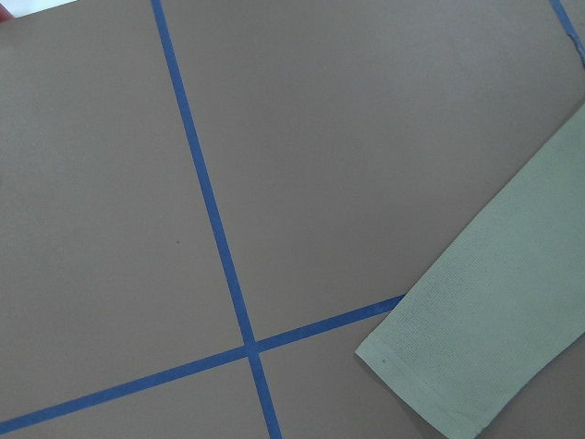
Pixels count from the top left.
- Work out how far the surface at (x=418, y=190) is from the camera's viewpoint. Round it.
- around 0.41 meters
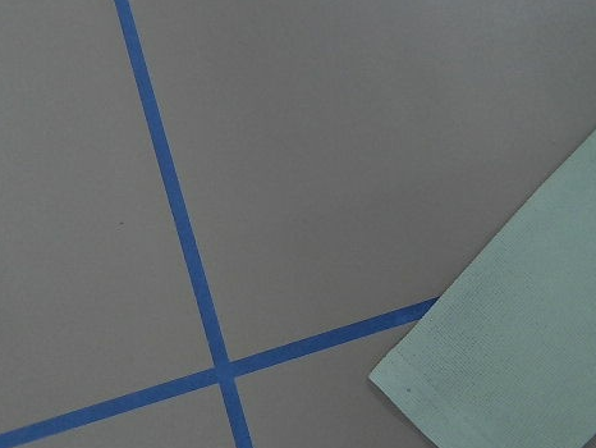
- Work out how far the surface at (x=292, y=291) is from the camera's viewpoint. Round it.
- around 0.39 meters
